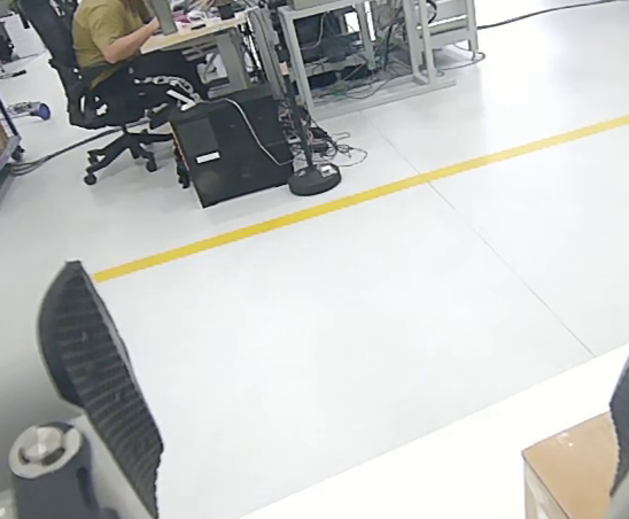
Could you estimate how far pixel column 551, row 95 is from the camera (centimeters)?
The camera is 292.7cm from pixel column 551, row 95.

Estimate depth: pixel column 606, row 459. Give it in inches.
Roughly 11.2in.

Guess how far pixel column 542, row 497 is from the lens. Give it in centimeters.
28.8cm, roughly.

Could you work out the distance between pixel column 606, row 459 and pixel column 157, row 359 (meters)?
~1.684m

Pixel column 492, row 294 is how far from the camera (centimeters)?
It's roughly 165.9cm from the lens.

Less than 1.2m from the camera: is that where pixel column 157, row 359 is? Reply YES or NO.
NO

